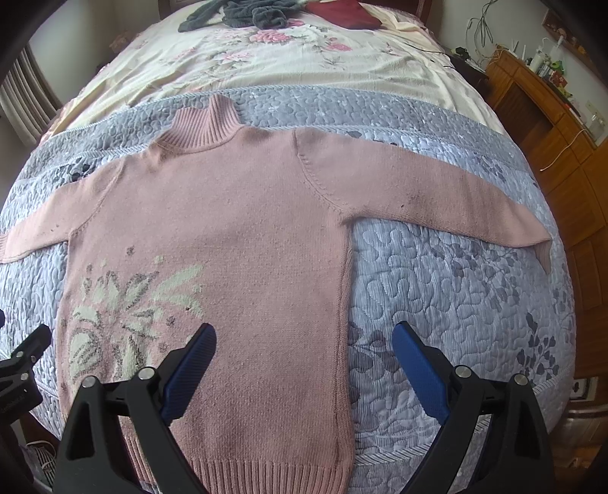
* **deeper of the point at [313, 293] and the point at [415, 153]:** point at [415, 153]
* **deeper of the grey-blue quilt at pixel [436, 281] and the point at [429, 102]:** point at [429, 102]
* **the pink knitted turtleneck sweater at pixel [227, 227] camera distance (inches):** 11
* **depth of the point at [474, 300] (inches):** 10
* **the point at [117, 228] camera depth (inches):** 11
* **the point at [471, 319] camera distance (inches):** 10
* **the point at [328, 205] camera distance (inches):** 11
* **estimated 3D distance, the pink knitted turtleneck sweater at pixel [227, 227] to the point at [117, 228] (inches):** 8
